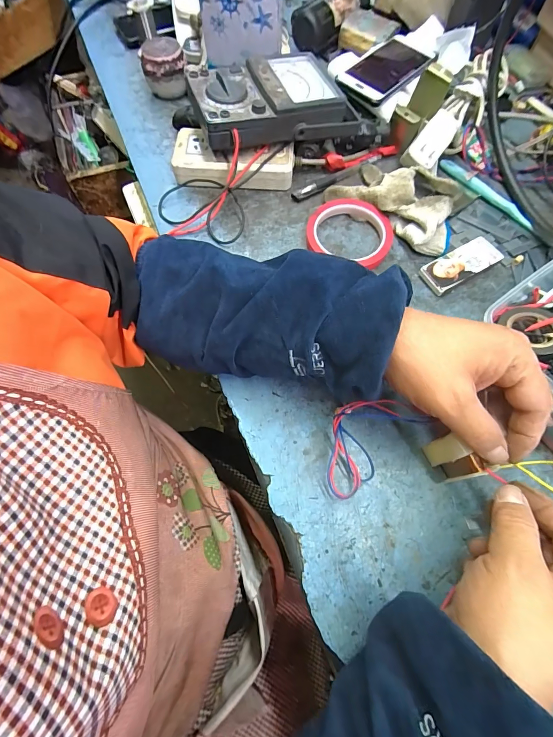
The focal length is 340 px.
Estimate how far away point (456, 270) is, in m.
0.383
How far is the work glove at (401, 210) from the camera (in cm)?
41.2
